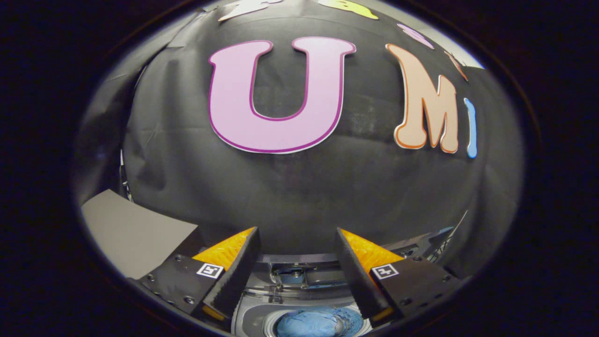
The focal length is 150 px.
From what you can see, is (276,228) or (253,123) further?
(276,228)

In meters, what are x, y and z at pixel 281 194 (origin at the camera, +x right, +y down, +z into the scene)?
(-0.037, 0.041, 0.271)

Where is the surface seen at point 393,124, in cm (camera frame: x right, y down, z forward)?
(17.0, -10.8, 23.6)

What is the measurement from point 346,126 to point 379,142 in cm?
7.0

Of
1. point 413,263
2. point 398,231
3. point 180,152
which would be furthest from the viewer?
point 398,231

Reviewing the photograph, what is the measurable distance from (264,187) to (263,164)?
0.049 metres

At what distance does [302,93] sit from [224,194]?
0.251 m

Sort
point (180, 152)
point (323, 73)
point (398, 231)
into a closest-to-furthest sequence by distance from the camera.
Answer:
point (323, 73) → point (180, 152) → point (398, 231)

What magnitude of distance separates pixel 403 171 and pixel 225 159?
34.6 centimetres

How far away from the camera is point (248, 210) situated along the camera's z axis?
280mm

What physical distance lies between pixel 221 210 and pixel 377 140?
0.341m

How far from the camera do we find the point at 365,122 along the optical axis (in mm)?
235

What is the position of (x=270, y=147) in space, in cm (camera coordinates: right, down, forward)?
(-5.2, -5.1, 24.3)

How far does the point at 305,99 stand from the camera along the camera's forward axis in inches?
8.71

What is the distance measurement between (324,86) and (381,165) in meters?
0.191

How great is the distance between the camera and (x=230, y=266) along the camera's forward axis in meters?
0.073

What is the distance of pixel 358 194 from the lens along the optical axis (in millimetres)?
278

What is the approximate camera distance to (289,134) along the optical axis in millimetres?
238

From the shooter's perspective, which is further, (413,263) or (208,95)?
(208,95)

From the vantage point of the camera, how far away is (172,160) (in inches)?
9.41

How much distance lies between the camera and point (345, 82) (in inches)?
8.30

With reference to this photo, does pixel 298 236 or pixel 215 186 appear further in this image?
pixel 298 236

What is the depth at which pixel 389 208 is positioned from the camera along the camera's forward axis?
0.295 metres
